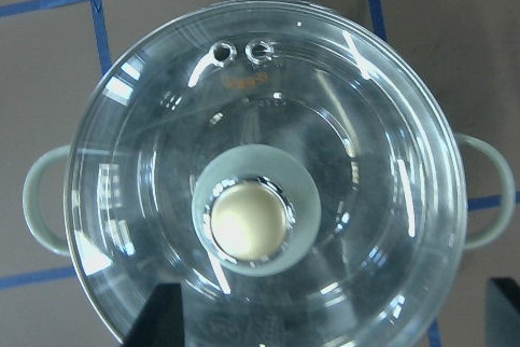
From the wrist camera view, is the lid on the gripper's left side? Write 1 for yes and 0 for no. 1
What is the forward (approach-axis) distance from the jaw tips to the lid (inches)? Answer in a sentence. Ignoring sideways offset, the lid is ahead of the fingertips along the tool axis by 3.9 in.
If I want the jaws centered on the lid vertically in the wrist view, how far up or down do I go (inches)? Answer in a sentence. In the tool frame, the up-or-down offset from the tool line to the lid is 0.8 in up.
